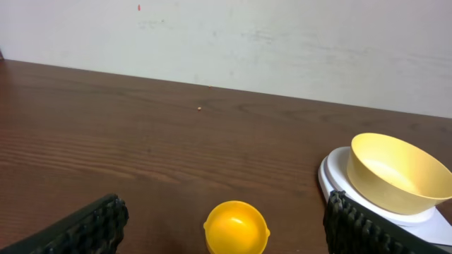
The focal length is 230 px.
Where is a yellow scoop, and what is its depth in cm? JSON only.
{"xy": [237, 232], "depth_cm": 25.7}
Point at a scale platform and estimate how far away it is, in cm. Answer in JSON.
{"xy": [426, 224], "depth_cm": 28.3}
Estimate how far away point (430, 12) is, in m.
0.519
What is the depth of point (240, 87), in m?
0.617
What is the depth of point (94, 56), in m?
0.574
